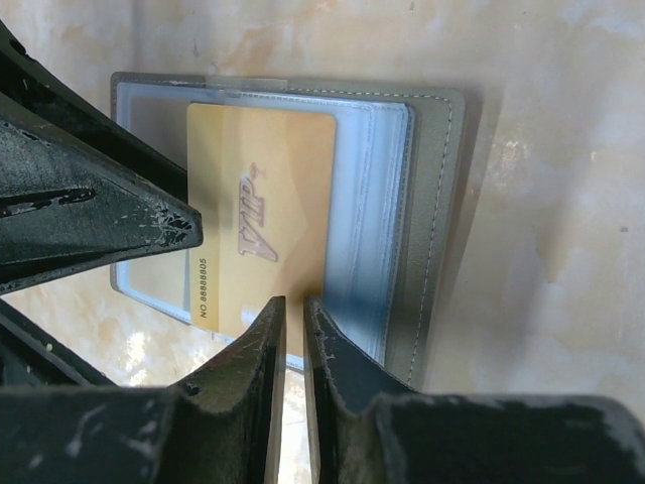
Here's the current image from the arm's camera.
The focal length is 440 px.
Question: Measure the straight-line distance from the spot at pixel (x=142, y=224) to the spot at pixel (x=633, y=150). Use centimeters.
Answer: approximately 13.4 cm

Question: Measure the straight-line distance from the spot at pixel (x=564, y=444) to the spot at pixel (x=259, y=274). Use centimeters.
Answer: approximately 13.0 cm

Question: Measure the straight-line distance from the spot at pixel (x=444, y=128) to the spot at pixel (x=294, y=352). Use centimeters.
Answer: approximately 9.2 cm

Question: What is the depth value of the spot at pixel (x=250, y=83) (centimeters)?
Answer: approximately 15.8 cm

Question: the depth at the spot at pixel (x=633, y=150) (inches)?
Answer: approximately 4.1 in

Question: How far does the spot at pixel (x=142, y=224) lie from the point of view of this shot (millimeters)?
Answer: approximately 135 mm

